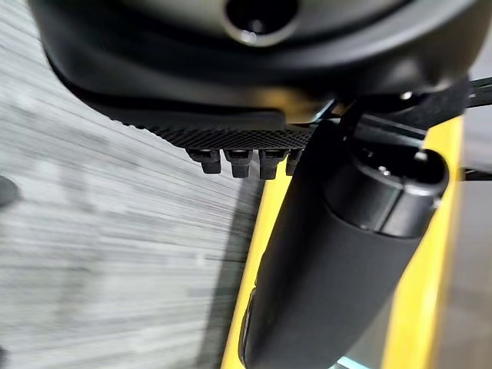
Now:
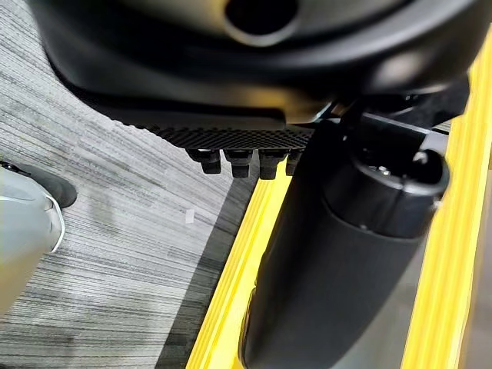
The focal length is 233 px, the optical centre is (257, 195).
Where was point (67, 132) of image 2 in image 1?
[85, 226]
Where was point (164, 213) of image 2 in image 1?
[178, 264]
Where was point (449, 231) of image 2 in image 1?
[413, 293]
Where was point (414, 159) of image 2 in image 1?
on the gripper
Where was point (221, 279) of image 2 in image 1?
[238, 315]
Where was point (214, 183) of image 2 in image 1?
[216, 223]
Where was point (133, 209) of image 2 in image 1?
[152, 270]
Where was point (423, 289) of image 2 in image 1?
[396, 336]
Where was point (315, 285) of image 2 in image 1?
on the gripper
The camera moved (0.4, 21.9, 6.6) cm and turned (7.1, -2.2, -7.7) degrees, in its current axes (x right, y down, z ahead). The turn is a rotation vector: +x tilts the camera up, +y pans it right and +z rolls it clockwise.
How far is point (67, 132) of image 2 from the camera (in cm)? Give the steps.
In image 1: (85, 226)
Lens distortion: small
With the camera's turn undone = (85, 226) rotated by (-7.1, 2.2, 7.7) degrees = (91, 232)
Disparity in y = 232 - 132 = 100 px
Pixels from centre = 232 - 195 = 37 px
Depth = (focal length · move down - pixels from centre · move ahead) / disparity = (233 · 21.9 - 37 · 6.6) / 100 = (5102.7 - 244.2) / 100 = 4858.5 / 100 = 48.6 cm
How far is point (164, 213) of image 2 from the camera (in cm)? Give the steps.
In image 1: (178, 264)
Lens distortion: small
With the camera's turn undone = (178, 264) rotated by (-7.1, 2.2, 7.7) degrees = (174, 284)
Disparity in y = 284 - 213 = 71 px
Pixels from centre = 284 - 195 = 89 px
Depth = (focal length · move down - pixels from centre · move ahead) / disparity = (233 · 21.9 - 89 · 6.6) / 71 = (5102.7 - 587.4) / 71 = 4515.3 / 71 = 63.6 cm
